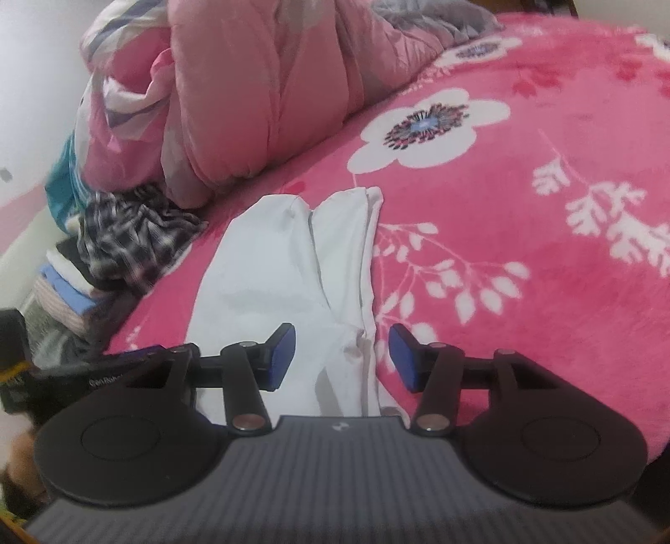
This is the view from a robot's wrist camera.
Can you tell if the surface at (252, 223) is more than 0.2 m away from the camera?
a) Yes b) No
a) Yes
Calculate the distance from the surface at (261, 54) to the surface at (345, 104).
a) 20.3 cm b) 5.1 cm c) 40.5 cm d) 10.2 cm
a) 20.3 cm
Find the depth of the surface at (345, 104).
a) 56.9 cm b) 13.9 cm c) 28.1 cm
a) 56.9 cm
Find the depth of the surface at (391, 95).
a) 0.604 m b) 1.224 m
a) 0.604 m
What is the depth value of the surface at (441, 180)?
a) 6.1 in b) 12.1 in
b) 12.1 in
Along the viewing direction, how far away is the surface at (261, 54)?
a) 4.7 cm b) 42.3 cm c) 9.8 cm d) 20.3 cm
b) 42.3 cm
